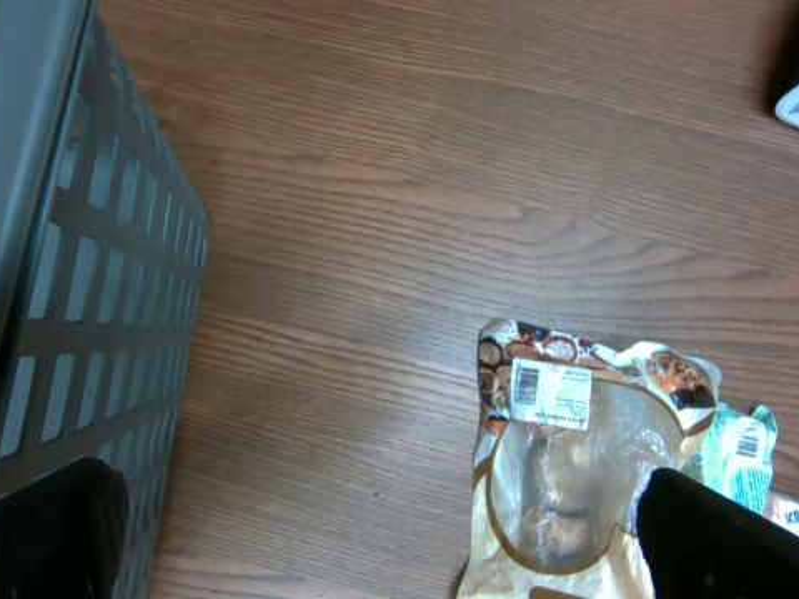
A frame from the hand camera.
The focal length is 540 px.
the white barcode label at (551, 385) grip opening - 0.048m
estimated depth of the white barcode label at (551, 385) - 0.342m
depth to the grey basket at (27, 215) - 0.101m
